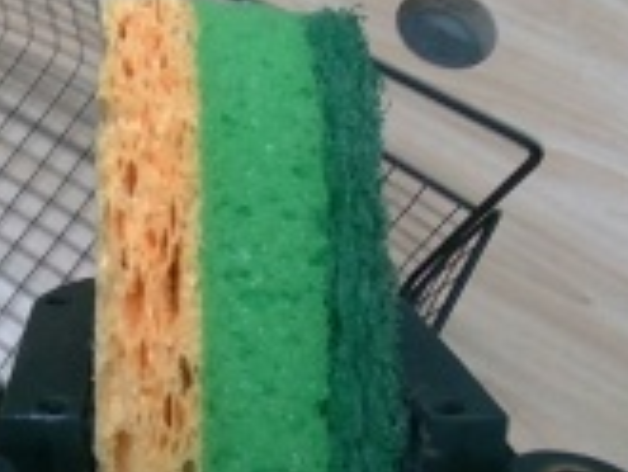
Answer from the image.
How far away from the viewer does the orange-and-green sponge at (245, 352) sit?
2.8 in.
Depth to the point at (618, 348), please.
14.8 in.
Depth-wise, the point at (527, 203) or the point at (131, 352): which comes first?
The point at (131, 352).
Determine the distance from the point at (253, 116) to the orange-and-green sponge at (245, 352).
0.9 in.
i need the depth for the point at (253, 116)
3.1 in.
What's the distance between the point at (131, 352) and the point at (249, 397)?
0.4 in.
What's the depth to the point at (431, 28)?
17.0 in.
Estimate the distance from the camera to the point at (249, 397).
2.8 in.
